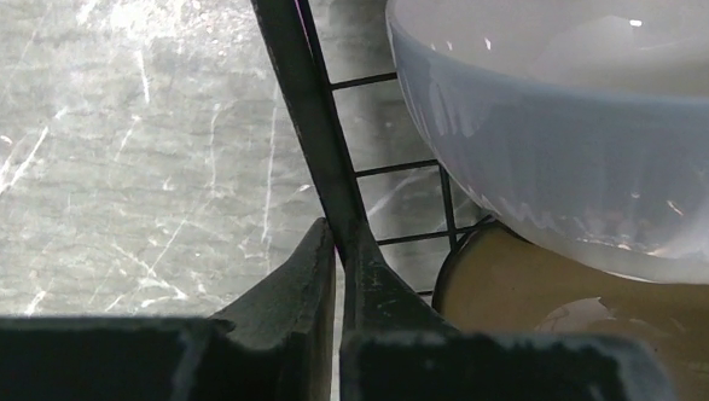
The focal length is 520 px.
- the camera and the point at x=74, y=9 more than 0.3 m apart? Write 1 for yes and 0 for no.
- 0
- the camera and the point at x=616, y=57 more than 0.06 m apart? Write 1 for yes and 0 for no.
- 1
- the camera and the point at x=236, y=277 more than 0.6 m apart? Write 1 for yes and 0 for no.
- 0
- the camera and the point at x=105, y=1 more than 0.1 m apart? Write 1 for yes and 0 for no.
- 1
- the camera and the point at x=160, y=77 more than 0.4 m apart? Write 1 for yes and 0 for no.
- 0
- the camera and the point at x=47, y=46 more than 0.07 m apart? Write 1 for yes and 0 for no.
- 1
